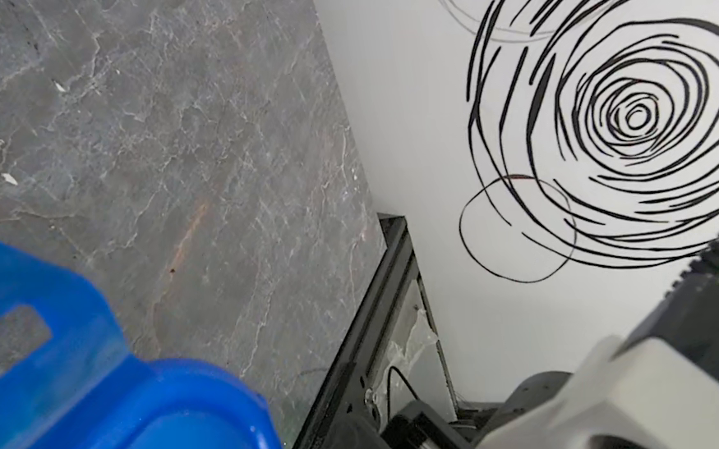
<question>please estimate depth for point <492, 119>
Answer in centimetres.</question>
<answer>I'd estimate 54.9 centimetres.</answer>
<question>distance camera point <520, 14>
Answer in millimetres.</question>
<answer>502 millimetres from the camera.</answer>
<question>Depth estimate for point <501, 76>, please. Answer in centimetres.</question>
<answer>Looks like 52.7 centimetres.</answer>
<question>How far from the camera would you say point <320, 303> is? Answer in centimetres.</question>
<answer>Point <320, 303> sits about 43.2 centimetres away.</answer>
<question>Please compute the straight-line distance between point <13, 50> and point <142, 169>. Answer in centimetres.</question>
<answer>It comes to 7.6 centimetres.</answer>
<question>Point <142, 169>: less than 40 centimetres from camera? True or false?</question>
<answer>True.</answer>
